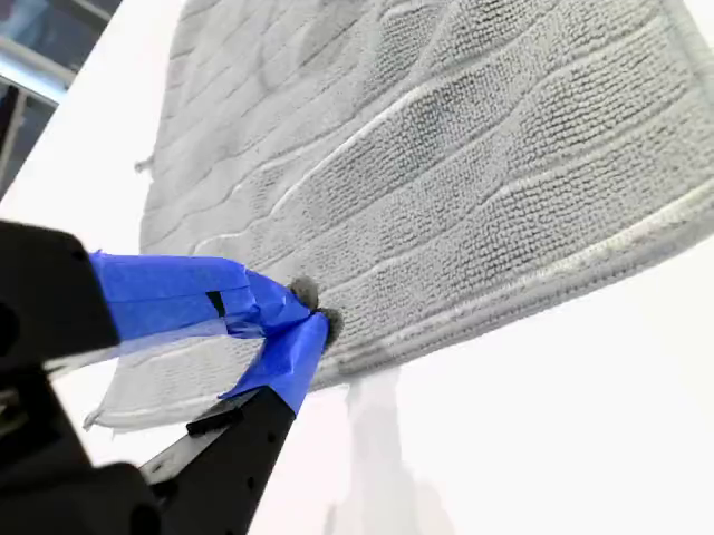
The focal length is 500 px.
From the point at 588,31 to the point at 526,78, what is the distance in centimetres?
1.8

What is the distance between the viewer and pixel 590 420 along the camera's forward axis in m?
0.11

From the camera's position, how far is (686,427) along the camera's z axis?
3.70 inches

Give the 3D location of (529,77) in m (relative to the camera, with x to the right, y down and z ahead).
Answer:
(0.045, -0.050, 0.135)

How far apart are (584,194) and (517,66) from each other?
1.73 inches

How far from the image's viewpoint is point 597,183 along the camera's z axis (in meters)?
0.12

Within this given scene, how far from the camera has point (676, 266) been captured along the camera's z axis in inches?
4.06

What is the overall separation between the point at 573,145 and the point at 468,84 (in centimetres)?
4.2

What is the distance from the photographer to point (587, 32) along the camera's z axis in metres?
0.13

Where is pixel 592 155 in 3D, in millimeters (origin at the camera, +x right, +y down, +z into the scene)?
(55, -26, 120)

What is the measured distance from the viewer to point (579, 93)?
0.12 metres

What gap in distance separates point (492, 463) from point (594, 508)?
2.4 cm

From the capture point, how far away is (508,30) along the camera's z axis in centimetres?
14.3

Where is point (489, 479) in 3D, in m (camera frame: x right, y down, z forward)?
(0.030, 0.050, 0.118)

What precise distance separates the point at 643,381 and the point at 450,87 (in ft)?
0.32

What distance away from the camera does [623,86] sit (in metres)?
0.12

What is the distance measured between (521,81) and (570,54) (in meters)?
0.01

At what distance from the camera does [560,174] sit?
123mm
